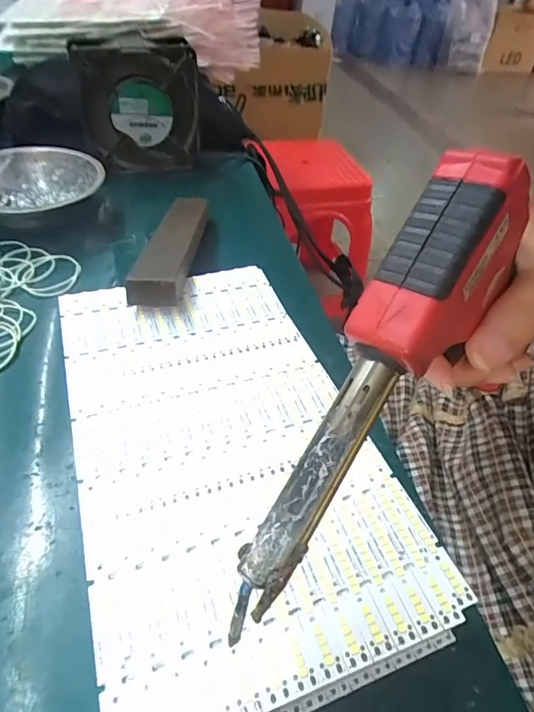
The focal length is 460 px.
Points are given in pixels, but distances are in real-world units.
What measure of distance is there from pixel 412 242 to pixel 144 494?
16.1cm

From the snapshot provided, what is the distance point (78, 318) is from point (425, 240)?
227mm

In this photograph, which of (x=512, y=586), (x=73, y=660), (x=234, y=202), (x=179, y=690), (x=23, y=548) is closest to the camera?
(x=179, y=690)

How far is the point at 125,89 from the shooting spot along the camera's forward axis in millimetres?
441

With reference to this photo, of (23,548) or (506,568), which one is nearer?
(23,548)

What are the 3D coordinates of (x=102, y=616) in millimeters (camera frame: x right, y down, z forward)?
(-65, 102, 180)

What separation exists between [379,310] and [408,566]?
0.123 metres

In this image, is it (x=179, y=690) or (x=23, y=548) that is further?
(x=23, y=548)

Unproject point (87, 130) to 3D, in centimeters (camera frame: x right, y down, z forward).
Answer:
(-18.7, -23.4, 47.8)

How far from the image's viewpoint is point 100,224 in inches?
16.89

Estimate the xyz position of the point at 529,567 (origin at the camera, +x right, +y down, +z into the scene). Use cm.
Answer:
(14.5, 11.7, 25.4)

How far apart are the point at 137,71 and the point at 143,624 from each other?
0.466m

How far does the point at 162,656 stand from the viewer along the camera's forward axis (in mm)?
173

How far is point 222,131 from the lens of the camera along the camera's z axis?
0.554 m

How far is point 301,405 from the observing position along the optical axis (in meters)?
0.264

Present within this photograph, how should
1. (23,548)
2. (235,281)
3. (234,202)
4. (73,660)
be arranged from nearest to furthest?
(73,660)
(23,548)
(235,281)
(234,202)

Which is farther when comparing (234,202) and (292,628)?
(234,202)

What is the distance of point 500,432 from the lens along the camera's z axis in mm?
295

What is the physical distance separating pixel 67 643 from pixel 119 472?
7.4 cm

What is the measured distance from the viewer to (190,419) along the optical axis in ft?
0.815

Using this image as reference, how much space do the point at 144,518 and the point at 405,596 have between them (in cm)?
11.9

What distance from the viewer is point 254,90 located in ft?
4.453

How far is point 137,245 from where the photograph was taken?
1.361 feet
